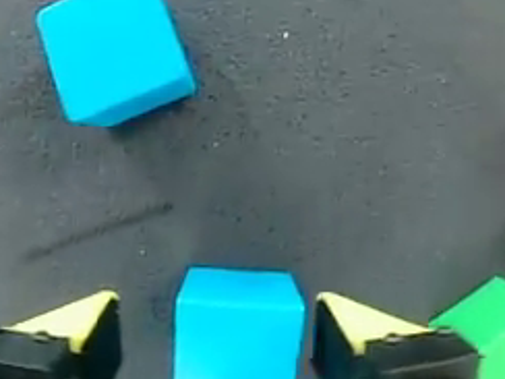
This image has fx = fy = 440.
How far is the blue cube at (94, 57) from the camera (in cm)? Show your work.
Real span ≈ 3.1 cm
Edges: (53, 75), (172, 26)
Span in the image = √((172 − 53)² + (75 − 26)²) = 129 px
Depth = focal length × real span ÷ span in the image = 440 × 3.1 ÷ 129 = 10.6 cm
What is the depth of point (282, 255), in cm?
12.5
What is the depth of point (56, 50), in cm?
9.9
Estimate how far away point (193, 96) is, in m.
0.127
